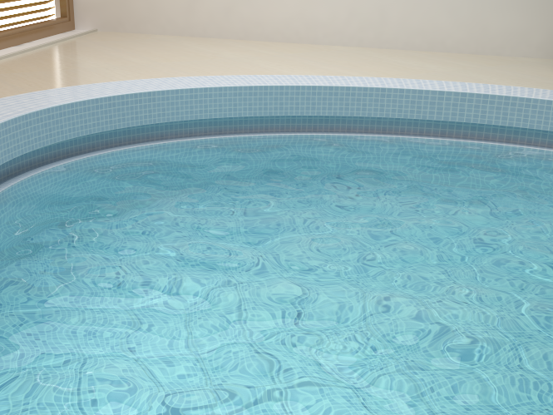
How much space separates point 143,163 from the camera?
420cm

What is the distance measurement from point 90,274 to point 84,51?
3.88m

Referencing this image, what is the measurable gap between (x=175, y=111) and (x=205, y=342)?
2459 millimetres

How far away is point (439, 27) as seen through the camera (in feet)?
22.9

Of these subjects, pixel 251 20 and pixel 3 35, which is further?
pixel 251 20

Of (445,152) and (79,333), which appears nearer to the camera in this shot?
(79,333)

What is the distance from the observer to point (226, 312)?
2583 mm

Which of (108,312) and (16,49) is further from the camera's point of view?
(16,49)

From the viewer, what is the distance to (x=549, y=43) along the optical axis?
6867mm

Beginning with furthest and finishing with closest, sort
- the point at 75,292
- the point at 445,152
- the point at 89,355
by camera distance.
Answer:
the point at 445,152 → the point at 75,292 → the point at 89,355

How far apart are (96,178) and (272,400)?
7.12ft

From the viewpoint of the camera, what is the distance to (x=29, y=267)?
2.88 meters

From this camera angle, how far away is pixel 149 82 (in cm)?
468

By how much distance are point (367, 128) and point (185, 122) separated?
4.07 ft

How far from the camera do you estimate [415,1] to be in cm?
693

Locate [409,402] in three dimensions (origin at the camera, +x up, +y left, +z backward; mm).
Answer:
(-562, -383, -2102)

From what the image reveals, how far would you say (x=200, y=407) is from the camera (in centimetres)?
206

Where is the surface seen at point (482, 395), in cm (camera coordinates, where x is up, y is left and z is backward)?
(-55, -61, -214)

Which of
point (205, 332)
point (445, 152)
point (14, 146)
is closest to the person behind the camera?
point (205, 332)

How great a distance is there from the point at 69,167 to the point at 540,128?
2.94 m

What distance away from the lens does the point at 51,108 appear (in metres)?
3.97

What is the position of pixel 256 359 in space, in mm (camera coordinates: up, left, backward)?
(-475, 62, -2299)

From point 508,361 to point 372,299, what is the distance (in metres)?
0.56
